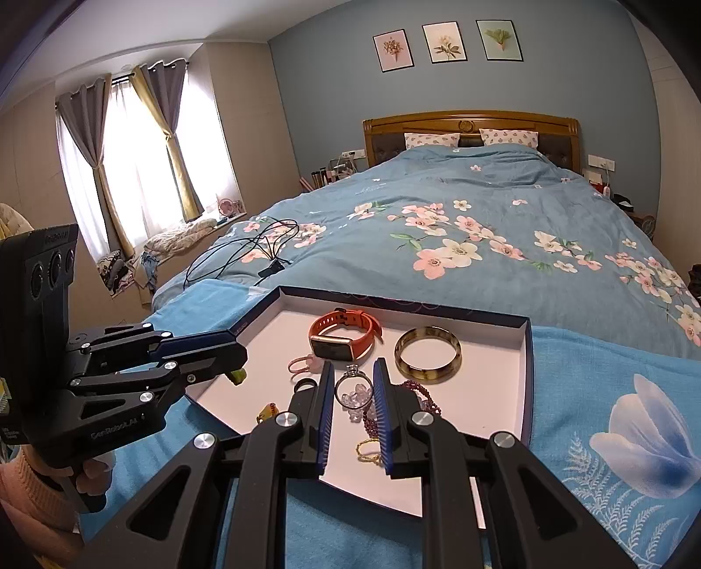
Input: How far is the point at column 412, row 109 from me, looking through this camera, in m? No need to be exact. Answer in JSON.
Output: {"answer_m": 1.8}
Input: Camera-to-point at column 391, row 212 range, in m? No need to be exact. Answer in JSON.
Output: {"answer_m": 0.7}
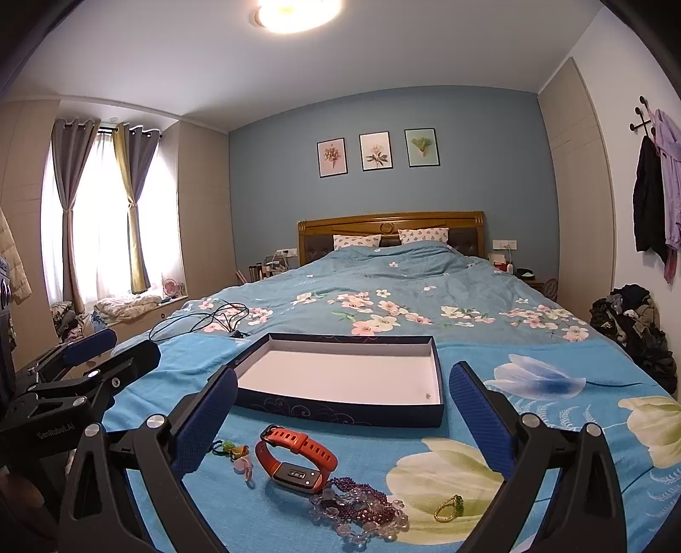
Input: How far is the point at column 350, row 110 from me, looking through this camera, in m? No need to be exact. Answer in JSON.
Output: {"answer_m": 2.2}
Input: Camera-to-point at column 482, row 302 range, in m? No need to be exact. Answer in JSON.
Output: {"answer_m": 0.9}
